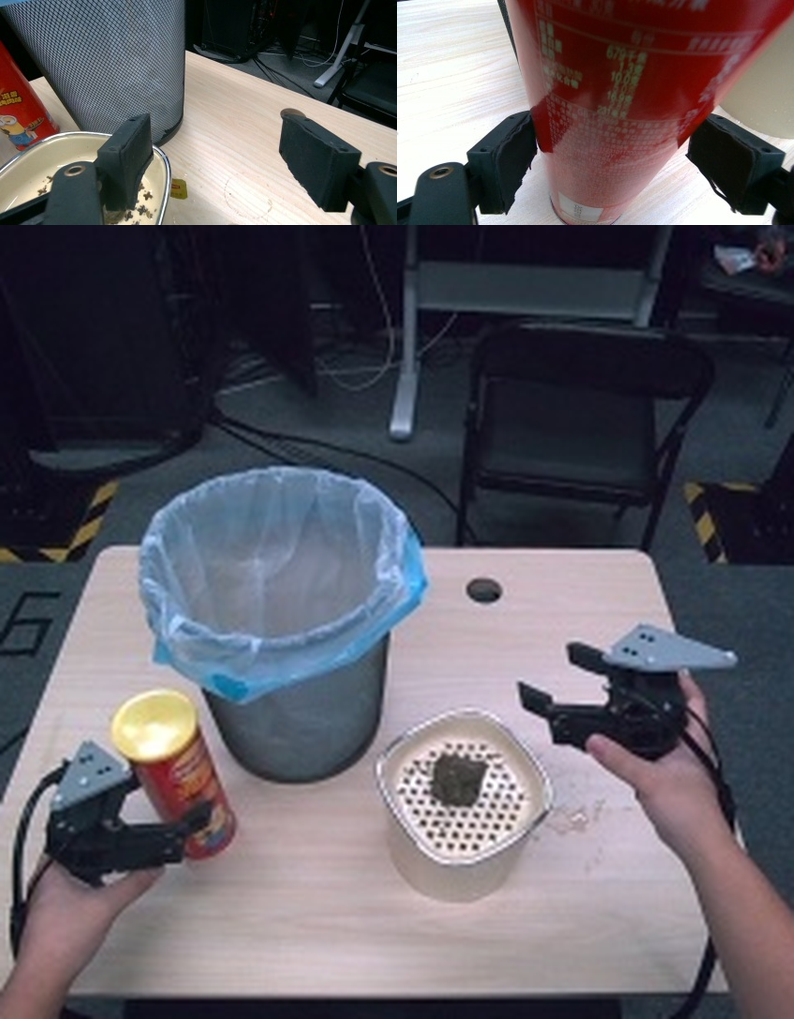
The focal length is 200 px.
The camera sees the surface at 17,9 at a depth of 185 millimeters.
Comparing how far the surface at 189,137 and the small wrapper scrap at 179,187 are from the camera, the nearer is the small wrapper scrap at 179,187.
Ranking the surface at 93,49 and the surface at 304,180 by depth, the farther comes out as the surface at 93,49.
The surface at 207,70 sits 539 millimeters from the camera.
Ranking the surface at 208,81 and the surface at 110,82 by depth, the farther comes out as the surface at 208,81.
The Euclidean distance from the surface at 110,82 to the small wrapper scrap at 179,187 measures 152 millimeters.
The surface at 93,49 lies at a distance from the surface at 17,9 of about 67 millimeters.
